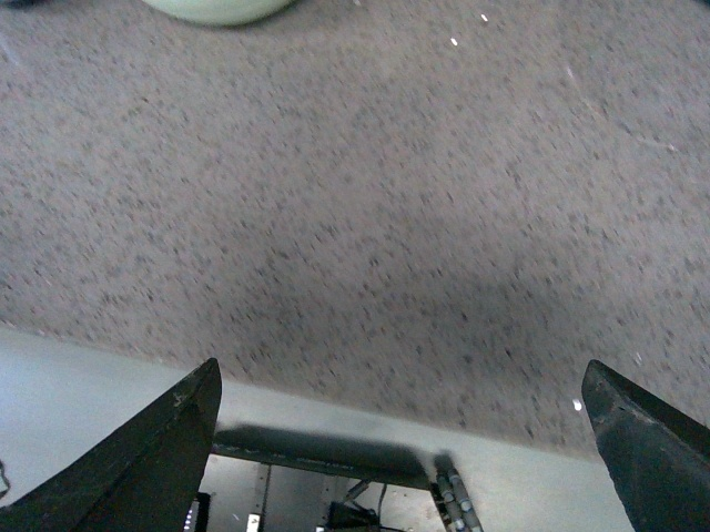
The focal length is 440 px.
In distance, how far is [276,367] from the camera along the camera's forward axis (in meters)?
0.198

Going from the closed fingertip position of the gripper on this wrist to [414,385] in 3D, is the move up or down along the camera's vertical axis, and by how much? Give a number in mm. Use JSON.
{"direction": "down", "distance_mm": 26}

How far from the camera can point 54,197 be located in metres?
0.226

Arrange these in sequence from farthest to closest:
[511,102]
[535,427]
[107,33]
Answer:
[107,33] > [511,102] > [535,427]

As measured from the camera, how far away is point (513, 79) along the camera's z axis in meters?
0.213

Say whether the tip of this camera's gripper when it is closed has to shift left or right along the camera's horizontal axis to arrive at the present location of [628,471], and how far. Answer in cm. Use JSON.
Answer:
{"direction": "right", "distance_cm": 4.5}

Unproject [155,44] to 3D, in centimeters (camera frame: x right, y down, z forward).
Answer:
(-10.9, -12.3, 23.8)

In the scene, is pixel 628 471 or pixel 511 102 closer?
pixel 628 471

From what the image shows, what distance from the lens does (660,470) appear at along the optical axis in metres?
0.078

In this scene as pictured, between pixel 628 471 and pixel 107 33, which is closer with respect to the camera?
pixel 628 471

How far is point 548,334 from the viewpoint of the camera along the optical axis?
18.8 centimetres

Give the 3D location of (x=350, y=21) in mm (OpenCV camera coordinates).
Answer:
(-3, -130, 228)

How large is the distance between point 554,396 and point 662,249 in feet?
0.262

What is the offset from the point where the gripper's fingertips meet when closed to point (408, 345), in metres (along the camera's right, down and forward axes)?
(0.015, 0.010, 0.093)

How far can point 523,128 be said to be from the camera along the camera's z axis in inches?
8.15

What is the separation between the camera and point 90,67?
240 millimetres

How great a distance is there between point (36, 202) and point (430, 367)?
0.216m

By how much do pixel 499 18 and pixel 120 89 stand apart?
0.661ft

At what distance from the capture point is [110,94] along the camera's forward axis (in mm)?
235

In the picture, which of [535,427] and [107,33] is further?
[107,33]

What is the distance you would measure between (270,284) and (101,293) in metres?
0.084

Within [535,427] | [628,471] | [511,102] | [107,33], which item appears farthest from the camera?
[107,33]

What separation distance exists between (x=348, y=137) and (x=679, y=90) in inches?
6.11

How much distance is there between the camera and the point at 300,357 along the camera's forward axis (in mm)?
197

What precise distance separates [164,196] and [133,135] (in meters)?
0.040

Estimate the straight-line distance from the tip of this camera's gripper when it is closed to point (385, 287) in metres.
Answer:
0.100

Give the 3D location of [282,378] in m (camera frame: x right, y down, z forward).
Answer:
(-0.033, 0.048, 0.197)
